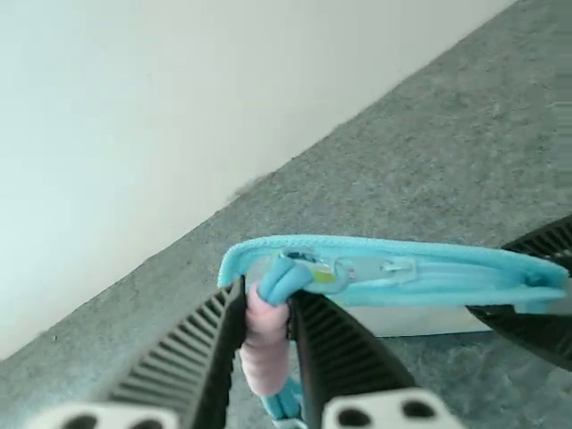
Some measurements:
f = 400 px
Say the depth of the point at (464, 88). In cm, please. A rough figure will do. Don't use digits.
fifty-one centimetres

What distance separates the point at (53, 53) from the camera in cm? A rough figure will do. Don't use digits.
thirty-eight centimetres

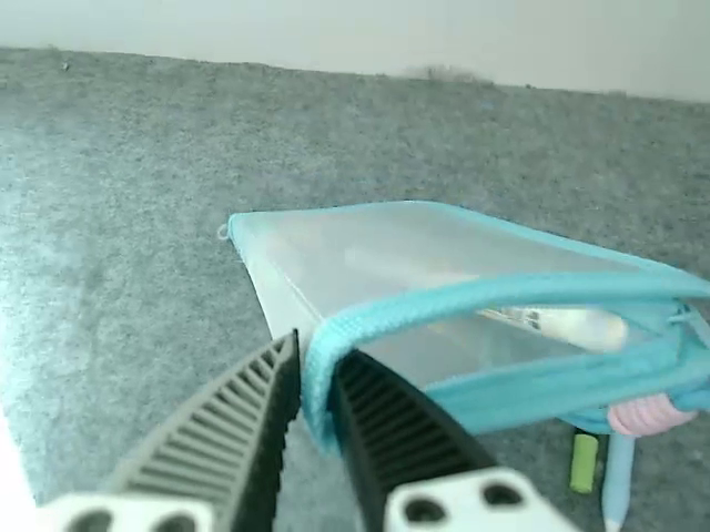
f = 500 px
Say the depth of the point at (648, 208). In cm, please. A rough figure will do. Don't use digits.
thirty-four centimetres

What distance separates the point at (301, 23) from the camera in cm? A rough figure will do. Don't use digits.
forty centimetres

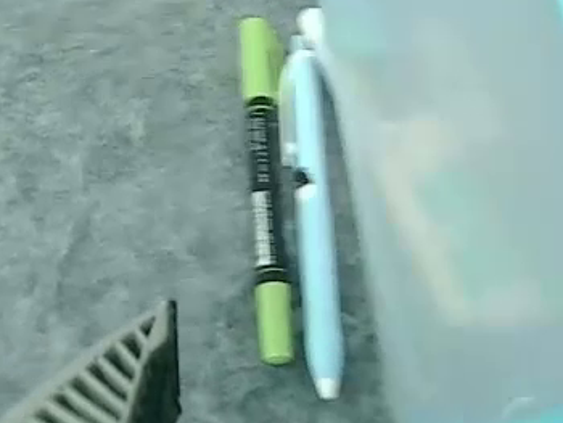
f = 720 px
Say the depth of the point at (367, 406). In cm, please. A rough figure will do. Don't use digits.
twenty-three centimetres

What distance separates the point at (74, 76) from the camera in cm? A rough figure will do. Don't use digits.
twenty-nine centimetres

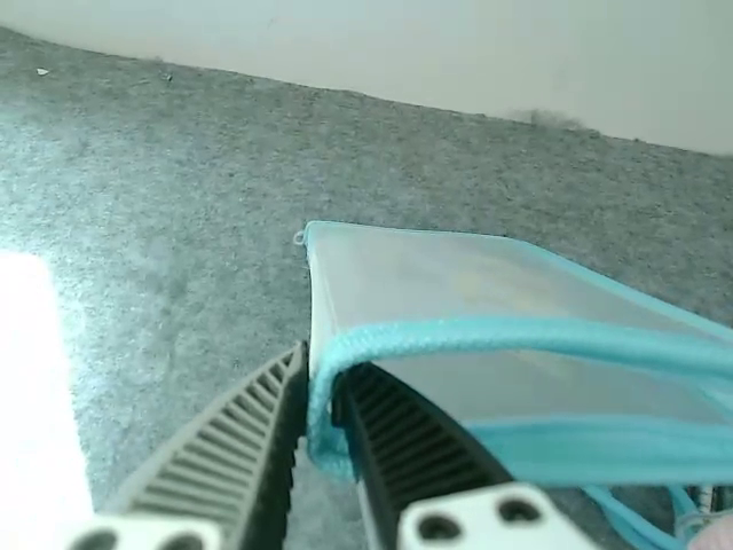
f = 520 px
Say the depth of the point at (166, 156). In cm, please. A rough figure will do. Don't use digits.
thirty-six centimetres

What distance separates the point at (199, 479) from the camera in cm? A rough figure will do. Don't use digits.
eight centimetres

